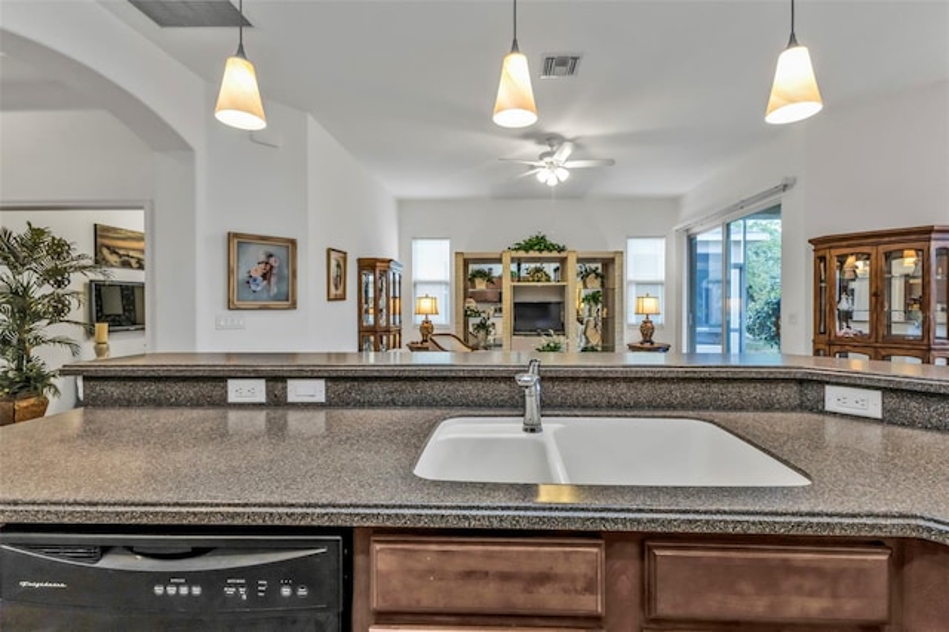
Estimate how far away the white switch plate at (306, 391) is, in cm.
166.2
